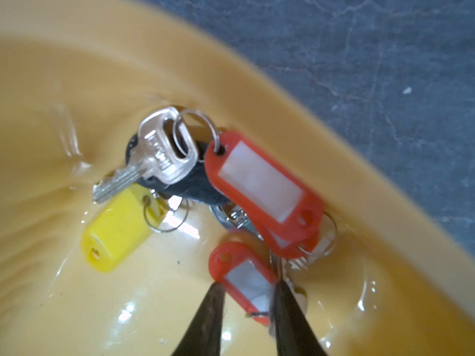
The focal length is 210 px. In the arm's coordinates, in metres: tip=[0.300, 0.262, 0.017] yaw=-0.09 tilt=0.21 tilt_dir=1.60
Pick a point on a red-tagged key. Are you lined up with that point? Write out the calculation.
Red-tagged key: pixel (237, 267)
Spot straight below the gripper: (249, 286)
Error right in the image ≈ -0.006 m
Error up in the image ≈ 0.010 m
Image right, in the arm's axes = (cos(yaw), sin(yaw)) = (cos(-0.09), sin(-0.09)) = (0.996, -0.090)
Image up, in the arm's axes = (-sin(yaw), cos(yaw)) = (0.090, 0.996)
Move = error right × image right + error up × image up = -0.006 × (0.996, -0.090) + 0.010 × (0.090, 0.996) = (-0.005, 0.011) m
Target = tip + move = (0.300, 0.262) + (-0.005, 0.011) = (0.295, 0.273) m
Distance to move = √((-0.005)² + 0.011²) = 0.012 m
Lined up (within 0.02 m)? 0.012 < 0.02, so yes
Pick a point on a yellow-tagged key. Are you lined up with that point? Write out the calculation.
Yellow-tagged key: pixel (117, 231)
Spot straight below the gripper: (249, 286)
Error right in the image ≈ -0.056 m
Error up in the image ≈ 0.025 m
Image right, in the arm's axes = (cos(yaw), sin(yaw)) = (cos(-0.09), sin(-0.09)) = (0.996, -0.090)
Image up, in the arm's axes = (-sin(yaw), cos(yaw)) = (0.090, 0.996)
Move = error right × image right + error up × image up = -0.056 × (0.996, -0.090) + 0.025 × (0.090, 0.996) = (-0.054, 0.030) m
Target = tip + move = (0.300, 0.262) + (-0.054, 0.030) = (0.246, 0.292) m
Distance to move = √((-0.054)² + 0.030²) = 0.062 m
Lined up (within 0.02 m)? 0.062 ≥ 0.02, so no
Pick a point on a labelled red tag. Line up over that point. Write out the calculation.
Labelled red tag: pixel (276, 201)
Spot straight below the gripper: (249, 286)
Error right in the image ≈ 0.009 m
Error up in the image ≈ 0.042 m
Image right, in the arm's axes = (cos(yaw), sin(yaw)) = (cos(-0.09), sin(-0.09)) = (0.996, -0.090)
Image up, in the arm's axes = (-sin(yaw), cos(yaw)) = (0.090, 0.996)
Move = error right × image right + error up × image up = 0.009 × (0.996, -0.090) + 0.042 × (0.090, 0.996) = (0.013, 0.041) m
Target = tip + move = (0.300, 0.262) + (0.013, 0.041) = (0.313, 0.303) m
Distance to move = √(0.013² + 0.041²) = 0.043 m
Already lined up (within 0.02 m)? 0.043 ≥ 0.02, so no
